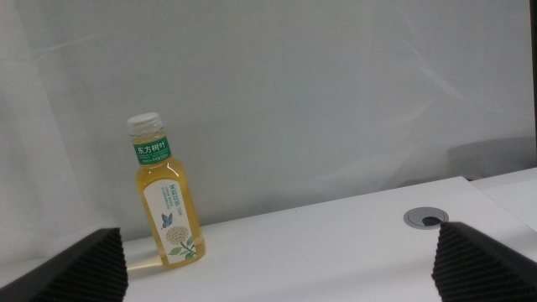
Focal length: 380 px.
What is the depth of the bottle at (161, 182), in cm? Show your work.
Real span ≈ 21.4 cm
Edges: (141, 114), (186, 264)
Span in pixels = √((186 - 141)² + (264 - 114)²) = 157 px
Depth = focal length · real span / span in pixels = 380 · 21.4 / 157 = 51.8 cm
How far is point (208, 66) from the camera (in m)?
0.560
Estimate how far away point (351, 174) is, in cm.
64.6
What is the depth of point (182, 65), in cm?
55.6
